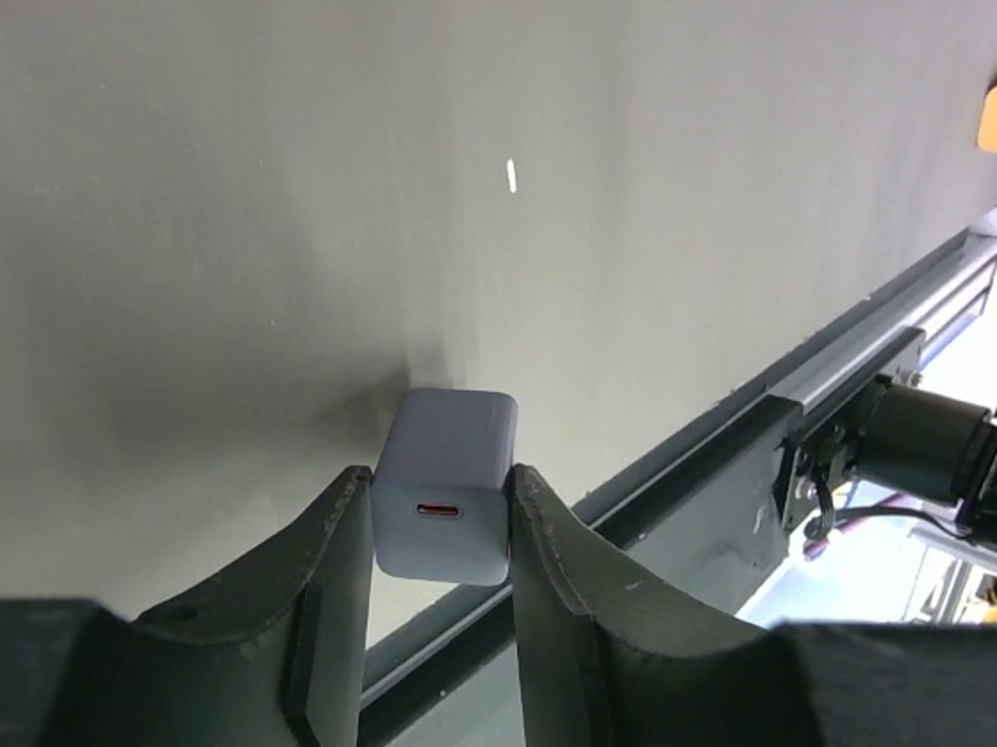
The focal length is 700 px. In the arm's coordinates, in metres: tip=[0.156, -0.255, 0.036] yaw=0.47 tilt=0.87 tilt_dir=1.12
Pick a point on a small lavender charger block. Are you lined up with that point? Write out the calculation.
Small lavender charger block: pixel (448, 441)
Going straight down, the gripper lands at: (439, 484)
Offset right in the image ≈ 0.001 m
Offset up in the image ≈ 0.009 m
Image right, in the arm's axes = (cos(yaw), sin(yaw)) = (cos(0.47), sin(0.47)) = (0.892, 0.453)
Image up, in the arm's axes = (-sin(yaw), cos(yaw)) = (-0.453, 0.892)
Move = offset right * image right + offset up * image up = 0.001 * (0.892, 0.453) + 0.009 * (-0.453, 0.892) = (-0.003, 0.008) m
New position = tip + move = (0.156, -0.255) + (-0.003, 0.008) = (0.153, -0.247) m
Distance to move = sqrt((-0.003)^2 + 0.008^2) = 0.009 m
Lined up (within 0.02 m)? 0.009 < 0.02, so yes
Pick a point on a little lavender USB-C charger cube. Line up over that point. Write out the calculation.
Little lavender USB-C charger cube: pixel (444, 482)
Going straight down, the gripper lands at: (439, 484)
Offset right in the image ≈ -0.007 m
Offset up in the image ≈ 0.007 m
Image right, in the arm's axes = (cos(yaw), sin(yaw)) = (cos(0.47), sin(0.47)) = (0.892, 0.453)
Image up, in the arm's axes = (-sin(yaw), cos(yaw)) = (-0.453, 0.892)
Move = offset right * image right + offset up * image up = -0.007 * (0.892, 0.453) + 0.007 * (-0.453, 0.892) = (-0.009, 0.003) m
New position = tip + move = (0.156, -0.255) + (-0.009, 0.003) = (0.147, -0.252) m
Distance to move = sqrt((-0.009)^2 + 0.003^2) = 0.009 m
Lined up to begin with (within 0.02 m)? 0.009 < 0.02, so yes
